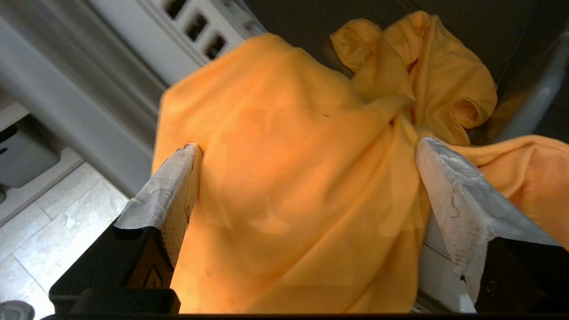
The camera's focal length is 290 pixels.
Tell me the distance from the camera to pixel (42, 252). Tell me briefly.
1.34 m or so.
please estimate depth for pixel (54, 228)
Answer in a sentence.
Pixel (54, 228) sits about 1.39 m away.
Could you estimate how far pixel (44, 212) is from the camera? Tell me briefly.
1.42 m, roughly.
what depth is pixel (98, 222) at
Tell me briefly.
Roughly 1.41 m from the viewpoint.
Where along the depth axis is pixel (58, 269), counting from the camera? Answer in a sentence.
I'd say 1.31 m.
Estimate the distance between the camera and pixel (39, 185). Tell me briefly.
Around 1.42 m.
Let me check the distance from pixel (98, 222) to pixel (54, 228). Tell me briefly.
Approximately 0.20 m.
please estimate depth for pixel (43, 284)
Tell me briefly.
Close to 1.28 m.
